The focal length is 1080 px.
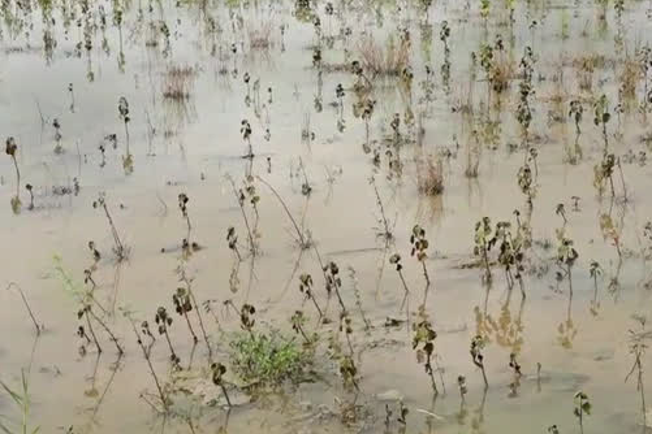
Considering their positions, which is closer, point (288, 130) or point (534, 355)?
point (534, 355)

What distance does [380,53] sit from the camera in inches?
408

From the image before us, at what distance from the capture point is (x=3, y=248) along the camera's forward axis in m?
6.76

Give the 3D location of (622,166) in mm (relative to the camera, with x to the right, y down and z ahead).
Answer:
(2091, -354, 7580)

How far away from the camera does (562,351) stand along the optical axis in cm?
524

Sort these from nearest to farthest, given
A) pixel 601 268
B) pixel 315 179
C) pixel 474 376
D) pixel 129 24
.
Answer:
pixel 474 376, pixel 601 268, pixel 315 179, pixel 129 24

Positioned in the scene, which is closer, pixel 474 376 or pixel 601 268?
pixel 474 376

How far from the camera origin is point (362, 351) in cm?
529

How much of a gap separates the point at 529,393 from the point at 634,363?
0.55 meters

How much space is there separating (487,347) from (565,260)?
3.20ft

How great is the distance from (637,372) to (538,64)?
5770 millimetres

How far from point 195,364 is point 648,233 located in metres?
2.87

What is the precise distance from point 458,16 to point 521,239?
6818mm

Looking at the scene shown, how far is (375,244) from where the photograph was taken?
21.3 feet

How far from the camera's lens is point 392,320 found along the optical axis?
5.56 m

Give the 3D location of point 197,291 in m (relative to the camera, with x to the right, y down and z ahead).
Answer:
(-0.72, 0.42, 6.07)

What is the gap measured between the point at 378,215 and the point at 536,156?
1.49 metres

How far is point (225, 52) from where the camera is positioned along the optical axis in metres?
11.2

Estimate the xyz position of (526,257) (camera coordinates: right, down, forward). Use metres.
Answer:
(1.15, 0.23, 6.20)

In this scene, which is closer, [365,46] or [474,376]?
[474,376]

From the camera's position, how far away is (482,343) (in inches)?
192

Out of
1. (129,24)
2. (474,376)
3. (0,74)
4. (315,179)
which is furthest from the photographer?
(129,24)

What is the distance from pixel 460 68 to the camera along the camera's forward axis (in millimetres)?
10339
